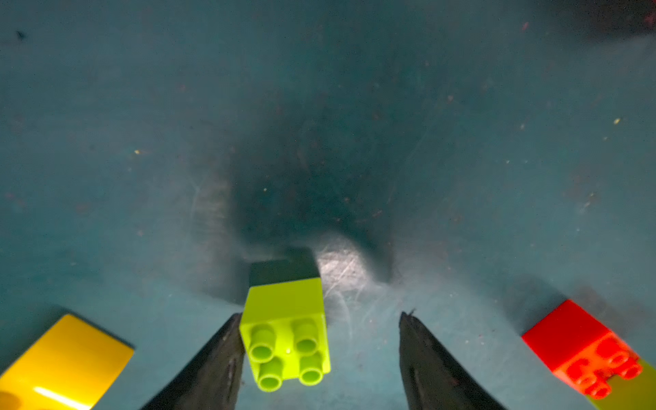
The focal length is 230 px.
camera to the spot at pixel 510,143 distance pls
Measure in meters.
0.09 meters or so.
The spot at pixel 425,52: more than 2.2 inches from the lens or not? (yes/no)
Yes
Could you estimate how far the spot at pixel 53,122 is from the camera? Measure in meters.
Its depth is about 0.07 meters.
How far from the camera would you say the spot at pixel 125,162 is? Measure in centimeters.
Somewhere near 8 centimeters.
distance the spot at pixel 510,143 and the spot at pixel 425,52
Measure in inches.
About 2 inches.
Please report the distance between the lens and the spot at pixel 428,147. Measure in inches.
It's about 3 inches away.
